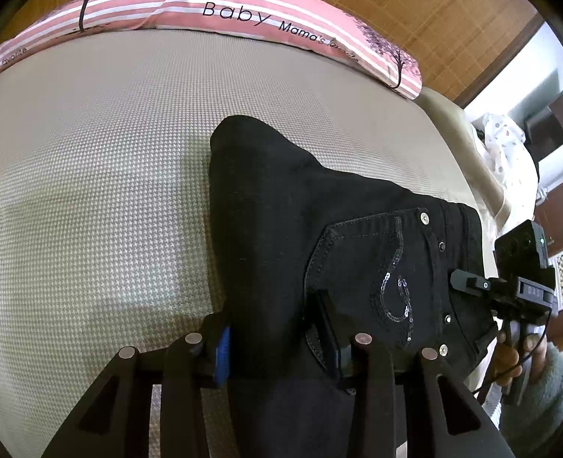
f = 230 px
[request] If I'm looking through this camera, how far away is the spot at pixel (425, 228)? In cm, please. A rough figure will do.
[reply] 16 centimetres
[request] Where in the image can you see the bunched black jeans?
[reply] (313, 226)
